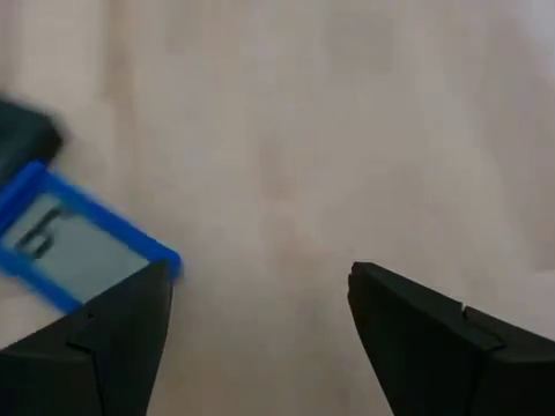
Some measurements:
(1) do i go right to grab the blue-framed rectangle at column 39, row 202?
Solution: No.
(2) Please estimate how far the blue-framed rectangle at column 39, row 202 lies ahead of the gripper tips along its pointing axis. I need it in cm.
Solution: 3 cm or so.
